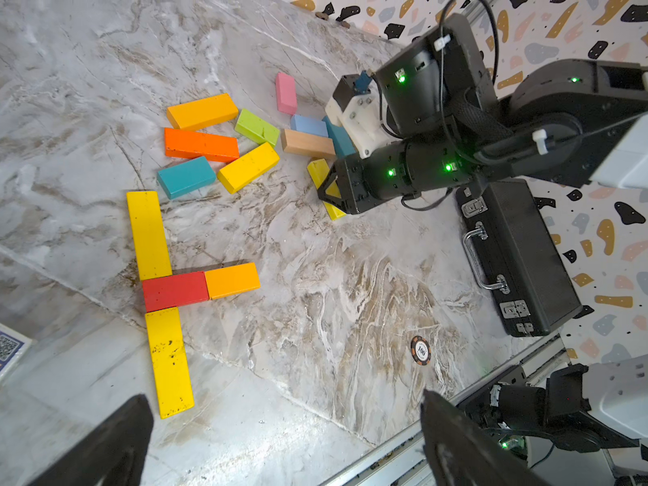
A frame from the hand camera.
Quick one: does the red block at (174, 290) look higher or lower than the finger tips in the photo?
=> Higher.
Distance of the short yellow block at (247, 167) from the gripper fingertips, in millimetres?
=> Approx. 305 millimetres.
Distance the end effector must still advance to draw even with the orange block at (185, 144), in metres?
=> Approx. 0.284 metres.
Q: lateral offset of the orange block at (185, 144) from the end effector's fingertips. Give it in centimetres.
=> Left 11.9 centimetres.
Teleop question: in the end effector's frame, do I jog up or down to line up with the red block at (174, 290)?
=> Down.
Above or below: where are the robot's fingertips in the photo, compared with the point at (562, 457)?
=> Above.
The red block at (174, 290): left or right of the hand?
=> Left.
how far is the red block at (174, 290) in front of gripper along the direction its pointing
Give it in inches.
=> Approx. 6.6 inches.
